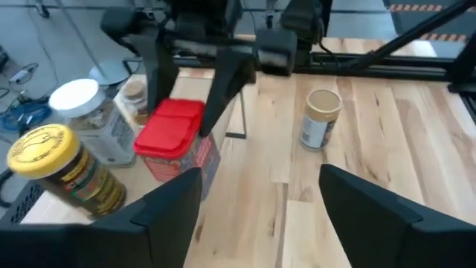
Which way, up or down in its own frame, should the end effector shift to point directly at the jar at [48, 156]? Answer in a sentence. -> To aim directly at the jar at [48, 156], the end effector must shift, in its own frame, down.
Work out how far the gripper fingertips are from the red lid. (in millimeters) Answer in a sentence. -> The gap from the gripper tips to the red lid is around 111 mm.
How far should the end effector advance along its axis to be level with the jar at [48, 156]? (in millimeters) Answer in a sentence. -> Projected onto the approach axis, the distance from the fingertips to the jar at [48, 156] comes to 71 mm.
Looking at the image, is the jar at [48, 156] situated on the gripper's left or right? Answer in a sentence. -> The jar at [48, 156] is positioned to the gripper's left.
